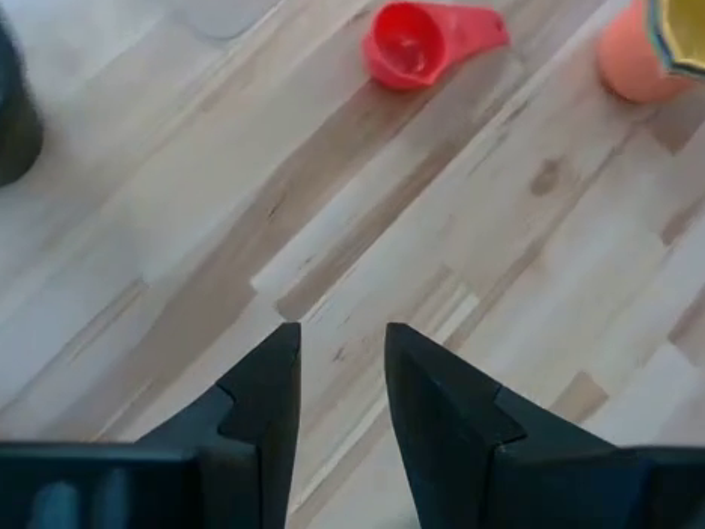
Operator: To put the orange cup at x=634, y=74 at the image centre by turning the camera, should the camera turn left or right?
A) left
B) right
Robot: B
Operator: Scanning the image left to right, which of the orange cup at x=634, y=74 or the red cup at x=427, y=36 would the arm reach last?
A) the red cup
B) the orange cup
Robot: B
